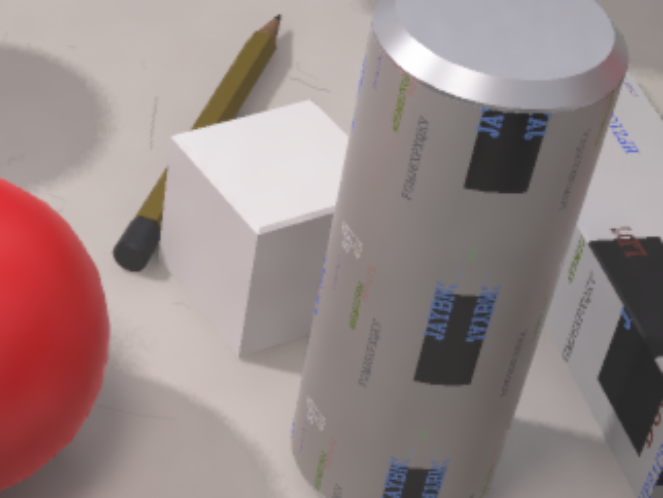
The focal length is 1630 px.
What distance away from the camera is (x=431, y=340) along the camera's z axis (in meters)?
0.364

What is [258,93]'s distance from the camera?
0.548 m

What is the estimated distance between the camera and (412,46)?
0.331 metres

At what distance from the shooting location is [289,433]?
1.407ft

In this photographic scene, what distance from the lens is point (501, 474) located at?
0.429 m

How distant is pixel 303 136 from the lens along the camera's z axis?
0.453 meters
